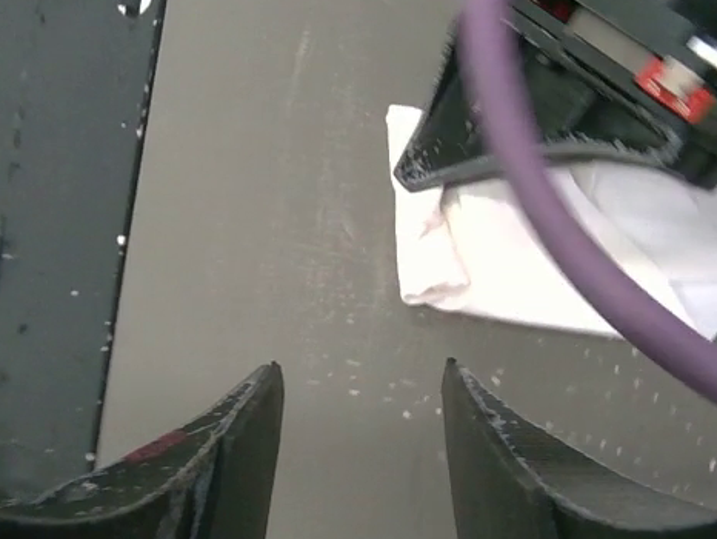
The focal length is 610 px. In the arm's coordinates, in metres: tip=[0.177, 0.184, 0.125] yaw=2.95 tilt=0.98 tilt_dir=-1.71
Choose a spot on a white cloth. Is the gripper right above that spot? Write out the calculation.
White cloth: at (693, 247)
Where the gripper would land: (385, 376)
Gap right in the image ≈ 0.133 m
Gap up in the image ≈ 0.056 m
Image right, in the arm's axes = (cos(yaw), sin(yaw)) = (cos(2.95), sin(2.95)) = (-0.982, 0.190)
Image up, in the arm's axes = (-sin(yaw), cos(yaw)) = (-0.190, -0.982)
Move = gap right * image right + gap up * image up = 0.133 * (-0.982, 0.190) + 0.056 * (-0.190, -0.982) = (-0.141, -0.030) m
New position = tip + move = (0.177, 0.184) + (-0.141, -0.030) = (0.036, 0.154) m
Distance to move = sqrt((-0.141)^2 + (-0.030)^2) = 0.144 m
Lined up (within 0.02 m)? 0.144 >= 0.02, so no
